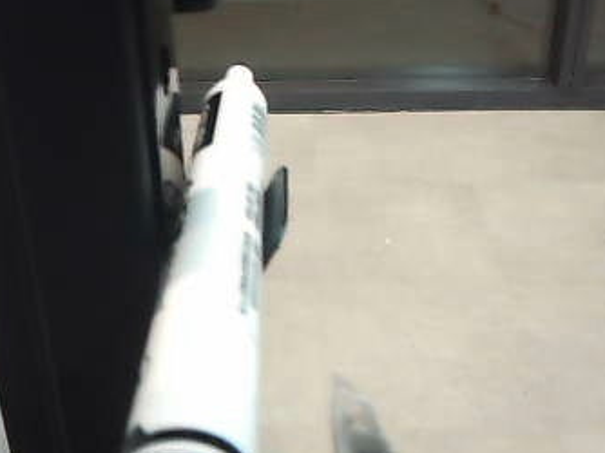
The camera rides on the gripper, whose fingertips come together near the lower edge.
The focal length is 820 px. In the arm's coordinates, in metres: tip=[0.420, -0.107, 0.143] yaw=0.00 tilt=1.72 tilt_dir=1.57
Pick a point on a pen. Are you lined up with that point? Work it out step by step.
Pen: at (216, 299)
Spot straight below the gripper: (145, 434)
Offset right in the picture ≈ 0.008 m
Offset up in the picture ≈ 0.023 m
Picture right, in the arm's axes = (cos(yaw), sin(yaw)) = (cos(0.00), sin(0.00)) = (1.000, 0.000)
Picture up, in the arm's axes = (-sin(yaw), cos(yaw)) = (0.000, 1.000)
Move = offset right × picture right + offset up × picture up = 0.008 × (1.000, 0.000) + 0.023 × (0.000, 1.000) = (0.008, 0.023) m
New position = tip + move = (0.420, -0.107) + (0.008, 0.023) = (0.428, -0.084) m
Length of the move = √(0.008² + 0.023²) = 0.024 m
Lined up (within 0.02 m)? 0.024 ≥ 0.02, so no
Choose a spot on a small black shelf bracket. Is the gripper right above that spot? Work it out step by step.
Small black shelf bracket: at (270, 218)
Spot straight below the gripper: (145, 434)
Offset right in the picture ≈ 0.017 m
Offset up in the picture ≈ 0.056 m
Picture right, in the arm's axes = (cos(yaw), sin(yaw)) = (cos(0.00), sin(0.00)) = (1.000, 0.000)
Picture up, in the arm's axes = (-sin(yaw), cos(yaw)) = (0.000, 1.000)
Move = offset right × picture right + offset up × picture up = 0.017 × (1.000, 0.000) + 0.056 × (0.000, 1.000) = (0.017, 0.056) m
New position = tip + move = (0.420, -0.107) + (0.017, 0.056) = (0.437, -0.051) m
Length of the move = √(0.017² + 0.056²) = 0.059 m
Lined up (within 0.02 m)? 0.059 ≥ 0.02, so no
